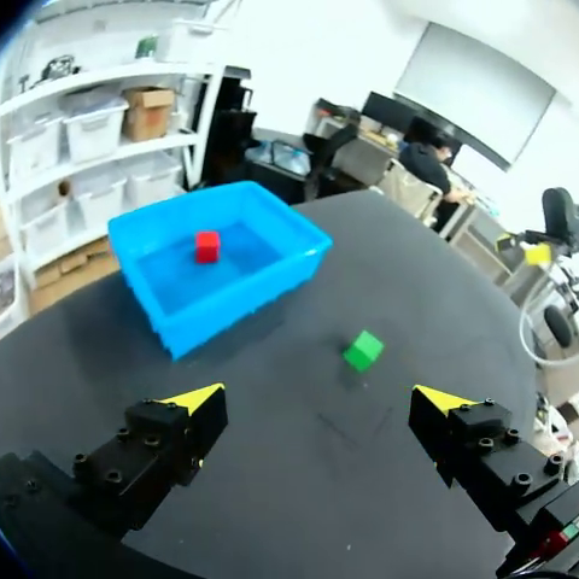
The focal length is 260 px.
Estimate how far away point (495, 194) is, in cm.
221.4
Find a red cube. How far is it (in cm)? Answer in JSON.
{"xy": [206, 240], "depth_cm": 29.0}
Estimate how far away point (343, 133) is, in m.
1.099
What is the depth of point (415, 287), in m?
0.459
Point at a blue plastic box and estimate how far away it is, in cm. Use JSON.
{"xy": [274, 250], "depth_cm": 37.1}
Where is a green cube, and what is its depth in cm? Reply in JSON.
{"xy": [364, 349], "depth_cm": 27.5}
